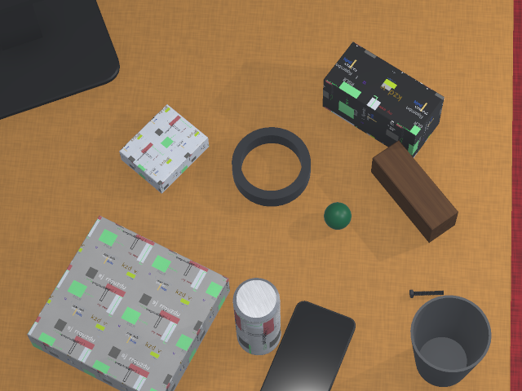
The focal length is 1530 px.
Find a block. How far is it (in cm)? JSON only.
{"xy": [413, 191], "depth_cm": 185.8}
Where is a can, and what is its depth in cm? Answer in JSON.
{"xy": [257, 316], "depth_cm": 170.7}
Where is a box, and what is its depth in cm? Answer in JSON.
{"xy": [164, 148], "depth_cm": 190.7}
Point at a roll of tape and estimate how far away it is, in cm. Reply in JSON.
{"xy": [266, 138], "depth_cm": 192.4}
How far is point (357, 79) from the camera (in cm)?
188.5
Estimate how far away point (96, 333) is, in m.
1.794
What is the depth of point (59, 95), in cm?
195.9
